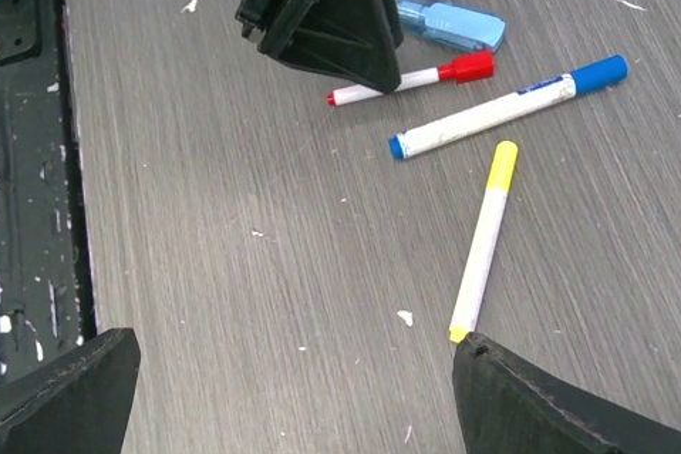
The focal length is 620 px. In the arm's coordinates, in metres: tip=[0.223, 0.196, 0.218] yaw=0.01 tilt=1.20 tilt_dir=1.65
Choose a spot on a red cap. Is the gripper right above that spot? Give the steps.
Red cap: at (471, 67)
Where the gripper would land: (358, 419)
Offset right in the image ≈ 0.077 m
Offset up in the image ≈ 0.209 m
Image right, in the arm's axes = (cos(yaw), sin(yaw)) = (cos(0.01), sin(0.01)) = (1.000, 0.010)
Image up, in the arm's axes = (-sin(yaw), cos(yaw)) = (-0.010, 1.000)
Move = offset right × image right + offset up × image up = 0.077 × (1.000, 0.010) + 0.209 × (-0.010, 1.000) = (0.075, 0.210) m
Goal = tip + move = (0.223, 0.196) + (0.075, 0.210) = (0.298, 0.406) m
Distance to move = √(0.075² + 0.210²) = 0.223 m
Lined up (within 0.02 m)? 0.223 ≥ 0.02, so no
